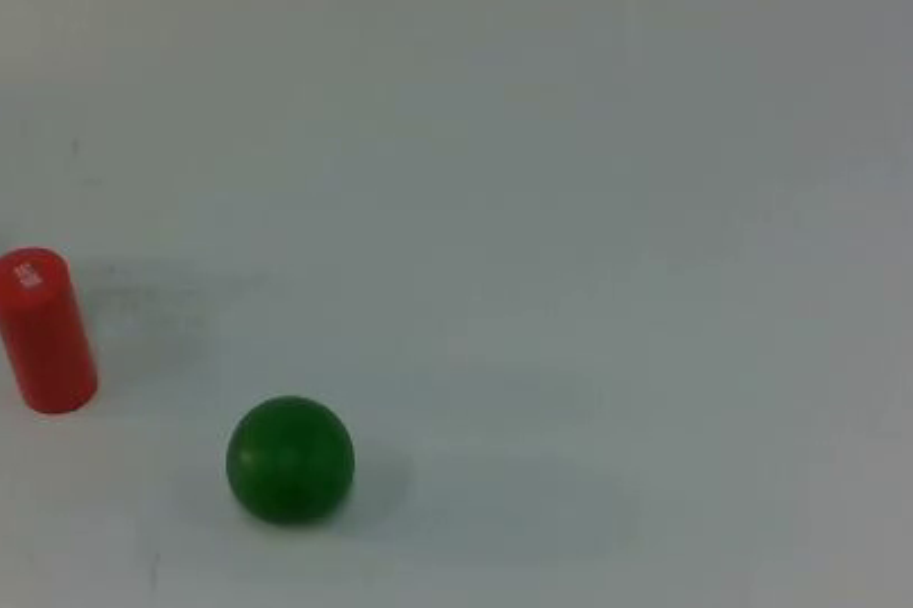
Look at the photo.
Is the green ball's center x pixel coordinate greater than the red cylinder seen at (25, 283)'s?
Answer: yes
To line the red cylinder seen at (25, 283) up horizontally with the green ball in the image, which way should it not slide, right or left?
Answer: left
